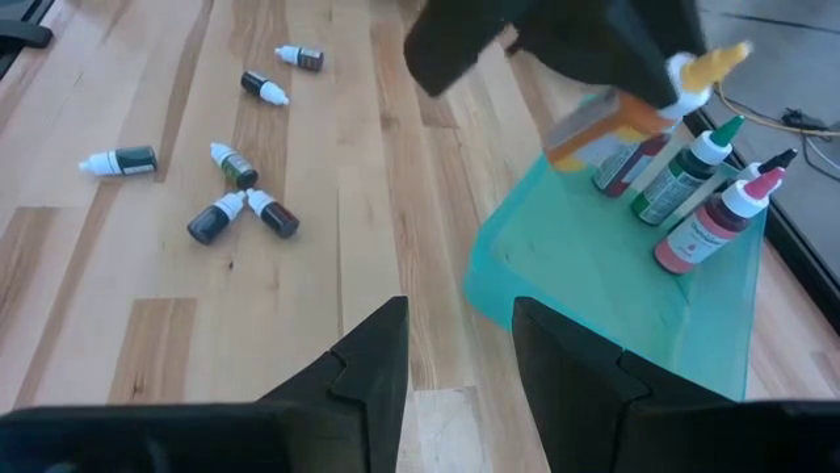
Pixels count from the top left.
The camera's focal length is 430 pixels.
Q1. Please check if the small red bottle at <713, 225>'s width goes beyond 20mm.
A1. Yes

